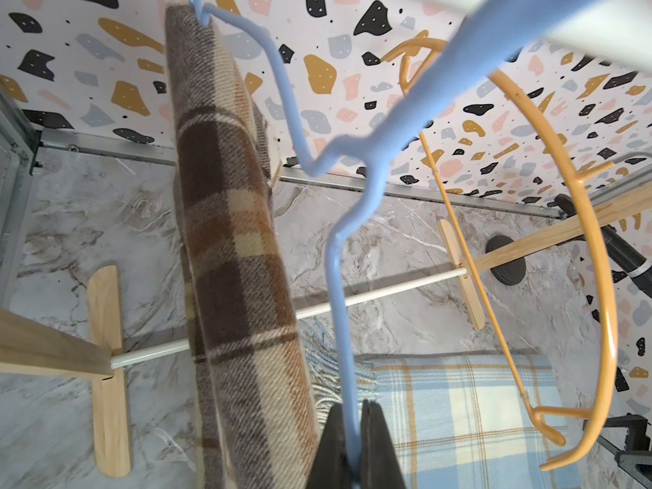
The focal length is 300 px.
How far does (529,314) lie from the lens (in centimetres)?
63.4

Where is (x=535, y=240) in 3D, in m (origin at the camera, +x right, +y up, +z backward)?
(0.331, 0.006, -0.446)

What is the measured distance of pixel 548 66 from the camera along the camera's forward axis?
397 millimetres

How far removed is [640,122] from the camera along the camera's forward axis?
507 mm

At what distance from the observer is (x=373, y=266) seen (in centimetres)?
54.5

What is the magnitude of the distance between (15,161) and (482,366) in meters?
0.750

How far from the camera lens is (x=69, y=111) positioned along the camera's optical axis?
0.433 meters

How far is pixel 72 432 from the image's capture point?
1.170 ft

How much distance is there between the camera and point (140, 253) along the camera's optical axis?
0.436m

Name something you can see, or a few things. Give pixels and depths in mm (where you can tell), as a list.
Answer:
- blue hanger [343,331]
- brown plaid scarf [234,247]: 171 mm

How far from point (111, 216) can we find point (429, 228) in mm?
532

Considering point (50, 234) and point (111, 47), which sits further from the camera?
point (50, 234)

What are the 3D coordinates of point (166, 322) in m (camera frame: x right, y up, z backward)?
(-0.204, -0.095, -0.419)

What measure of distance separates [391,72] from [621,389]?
0.930 metres

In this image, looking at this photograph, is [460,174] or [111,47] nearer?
[111,47]

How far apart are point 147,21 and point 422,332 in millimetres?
544

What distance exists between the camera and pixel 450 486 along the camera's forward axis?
446 millimetres

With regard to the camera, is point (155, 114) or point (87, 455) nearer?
point (87, 455)
